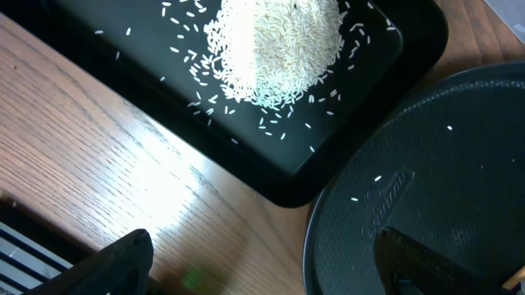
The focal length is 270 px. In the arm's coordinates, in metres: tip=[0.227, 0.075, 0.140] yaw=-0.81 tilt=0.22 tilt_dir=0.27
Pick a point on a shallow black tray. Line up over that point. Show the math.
Shallow black tray: at (276, 165)
Spot straight below the gripper: (245, 142)
Offset right in the image ≈ 0.027 m
Offset up in the image ≈ -0.022 m
Image right, in the arm's axes = (cos(yaw), sin(yaw)) = (cos(-0.81), sin(-0.81)) = (0.689, -0.724)
Image up, in the arm's axes = (-sin(yaw), cos(yaw)) = (0.724, 0.689)
Move = offset right × image right + offset up × image up = 0.027 × (0.689, -0.724) + (-0.022) × (0.724, 0.689) = (0.003, -0.035) m
Goal = tip + move = (0.227, 0.075) + (0.003, -0.035) = (0.230, 0.040) m
Distance to move = √(0.003² + (-0.035)²) = 0.035 m
Lined up to begin with (within 0.02 m)? 0.035 ≥ 0.02, so no
